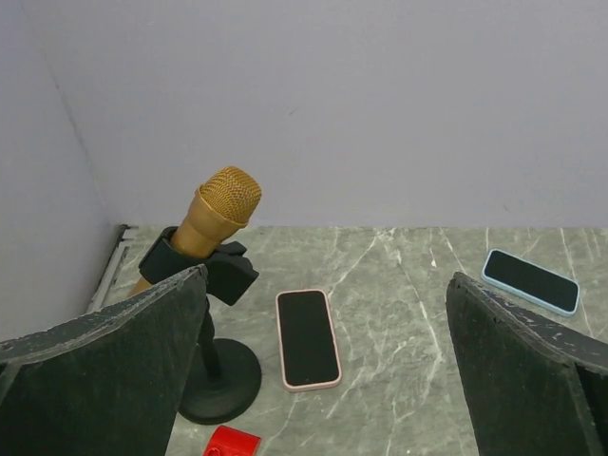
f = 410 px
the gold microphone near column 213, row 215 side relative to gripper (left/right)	Left.
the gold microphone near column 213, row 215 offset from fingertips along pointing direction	13.1 cm.
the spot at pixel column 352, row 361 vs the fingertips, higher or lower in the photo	Lower.
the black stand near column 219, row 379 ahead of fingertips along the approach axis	9.3 cm.
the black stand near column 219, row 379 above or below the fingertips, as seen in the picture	Below.
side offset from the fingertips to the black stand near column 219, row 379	Left: 14.6 cm.
